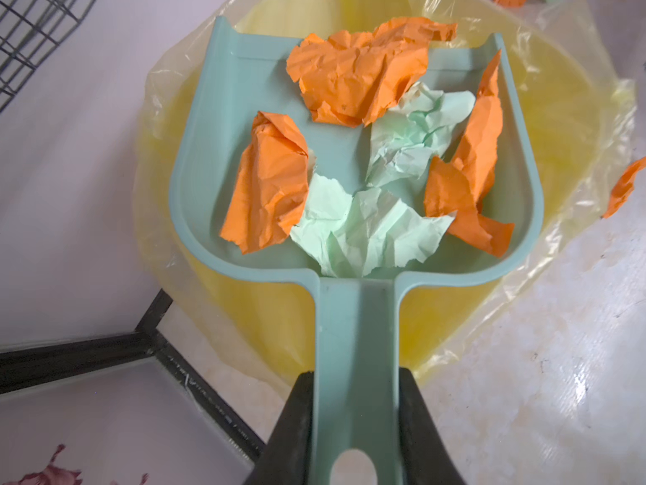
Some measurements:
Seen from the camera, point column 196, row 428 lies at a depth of 0.452 m.
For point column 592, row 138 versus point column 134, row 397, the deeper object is point column 134, row 397.
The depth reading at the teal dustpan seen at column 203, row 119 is 0.136 m.
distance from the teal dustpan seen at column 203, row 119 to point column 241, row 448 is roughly 0.472 m
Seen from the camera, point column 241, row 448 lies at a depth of 0.454 m.
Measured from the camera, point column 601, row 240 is 0.320 m away.
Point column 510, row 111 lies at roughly 0.120 m from the camera.
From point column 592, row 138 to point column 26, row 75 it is 0.413 m.
